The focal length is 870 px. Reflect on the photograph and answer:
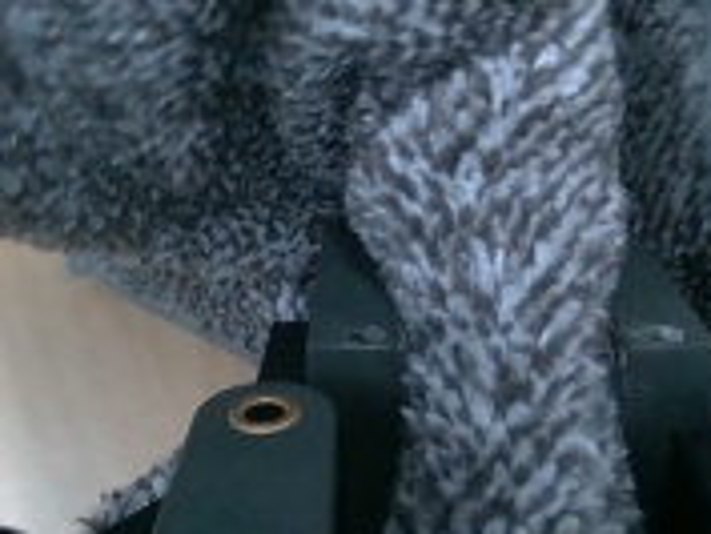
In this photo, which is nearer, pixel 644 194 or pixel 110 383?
pixel 644 194

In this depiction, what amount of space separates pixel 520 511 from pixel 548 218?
2.7cm

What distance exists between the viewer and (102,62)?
9.2 centimetres

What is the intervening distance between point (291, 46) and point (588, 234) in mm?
37

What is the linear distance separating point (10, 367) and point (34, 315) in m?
0.01

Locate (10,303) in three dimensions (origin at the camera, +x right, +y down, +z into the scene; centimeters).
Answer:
(-6.5, 0.7, 16.9)

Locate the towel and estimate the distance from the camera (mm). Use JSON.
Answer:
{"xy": [154, 2], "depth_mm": 90}

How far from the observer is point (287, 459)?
0.07 meters

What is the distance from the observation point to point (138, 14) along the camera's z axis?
90 millimetres

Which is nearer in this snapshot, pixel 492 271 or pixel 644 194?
pixel 492 271

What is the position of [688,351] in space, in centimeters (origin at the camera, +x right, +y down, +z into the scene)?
(3.0, 0.8, 7.7)

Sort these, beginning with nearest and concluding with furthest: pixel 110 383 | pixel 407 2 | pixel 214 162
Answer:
1. pixel 407 2
2. pixel 214 162
3. pixel 110 383

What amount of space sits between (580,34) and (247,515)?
0.187ft

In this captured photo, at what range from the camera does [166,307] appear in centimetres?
15.7

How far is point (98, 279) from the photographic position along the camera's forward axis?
0.17m

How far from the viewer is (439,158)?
8.6cm

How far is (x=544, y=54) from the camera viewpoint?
87 mm

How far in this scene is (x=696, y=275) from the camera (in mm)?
116
